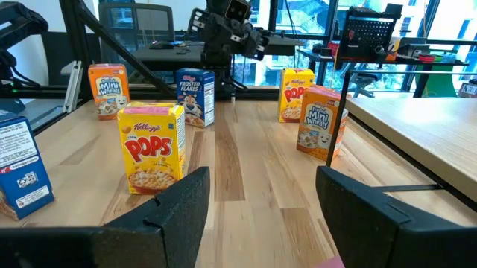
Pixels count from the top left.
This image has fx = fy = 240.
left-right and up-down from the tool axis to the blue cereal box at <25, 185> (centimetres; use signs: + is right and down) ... [-27.1, 10.3]
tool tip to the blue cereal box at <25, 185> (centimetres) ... 32.6
